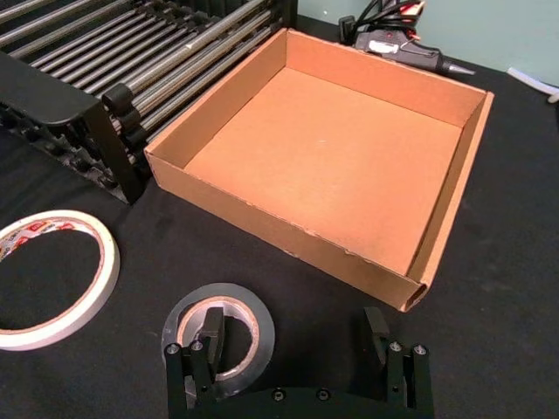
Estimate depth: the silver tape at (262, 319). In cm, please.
Close to 18.9cm.
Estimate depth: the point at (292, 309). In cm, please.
Close to 21.1cm.
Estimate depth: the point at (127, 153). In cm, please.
Close to 24.3cm.
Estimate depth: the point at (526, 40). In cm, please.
Close to 33.7cm.
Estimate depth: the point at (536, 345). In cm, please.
Close to 20.1cm.
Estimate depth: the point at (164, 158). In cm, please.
Close to 25.1cm.
